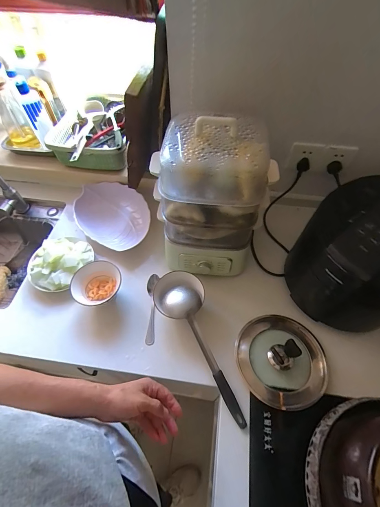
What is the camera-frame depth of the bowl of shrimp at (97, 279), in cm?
66.2
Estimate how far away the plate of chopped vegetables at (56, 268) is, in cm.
71.0
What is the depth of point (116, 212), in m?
0.743
